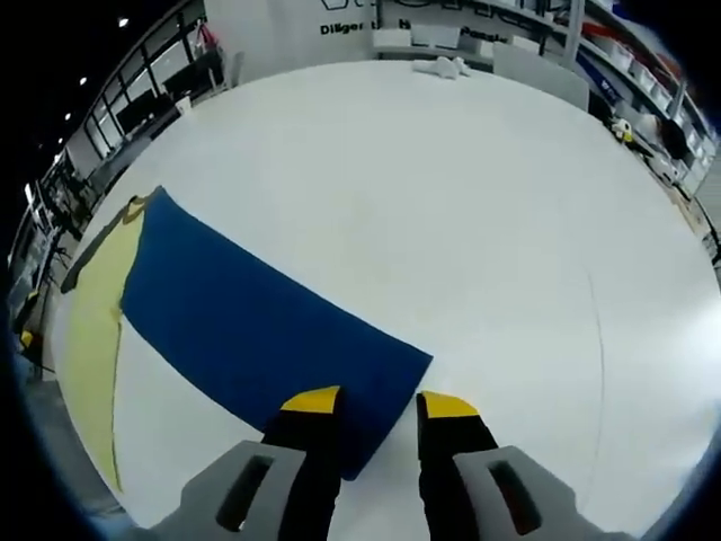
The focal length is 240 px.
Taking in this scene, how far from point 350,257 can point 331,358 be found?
70 mm

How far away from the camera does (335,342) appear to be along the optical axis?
0.135 metres

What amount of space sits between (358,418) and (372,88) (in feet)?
1.650

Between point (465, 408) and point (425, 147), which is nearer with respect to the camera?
point (465, 408)

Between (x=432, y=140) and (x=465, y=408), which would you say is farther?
(x=432, y=140)

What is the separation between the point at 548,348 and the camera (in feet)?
0.406

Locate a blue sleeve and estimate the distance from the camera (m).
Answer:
(259, 327), 0.140 m

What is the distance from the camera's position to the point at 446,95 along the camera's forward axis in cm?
32.2

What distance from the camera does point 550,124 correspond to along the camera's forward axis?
0.963 feet

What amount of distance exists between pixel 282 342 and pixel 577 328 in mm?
207

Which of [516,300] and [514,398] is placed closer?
[514,398]

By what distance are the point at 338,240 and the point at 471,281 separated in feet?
0.320

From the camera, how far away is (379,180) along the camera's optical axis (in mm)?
199

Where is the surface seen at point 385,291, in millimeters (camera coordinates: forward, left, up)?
(150, -7, -5)

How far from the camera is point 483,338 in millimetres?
131

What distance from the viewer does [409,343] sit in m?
0.133

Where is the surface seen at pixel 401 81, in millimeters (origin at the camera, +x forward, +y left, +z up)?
(368, -56, 428)

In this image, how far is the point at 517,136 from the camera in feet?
0.816
